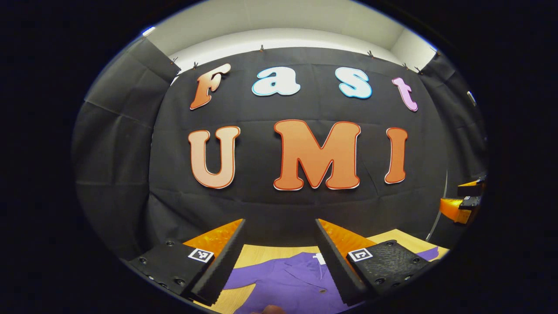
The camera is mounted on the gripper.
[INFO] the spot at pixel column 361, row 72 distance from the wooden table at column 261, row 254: 132.8 cm.
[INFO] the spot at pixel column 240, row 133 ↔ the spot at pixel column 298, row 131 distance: 26.8 cm.
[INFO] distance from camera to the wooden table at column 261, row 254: 61.0 cm.
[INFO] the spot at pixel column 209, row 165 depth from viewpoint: 66.6 cm.
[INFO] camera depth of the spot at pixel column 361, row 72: 56.0 cm.
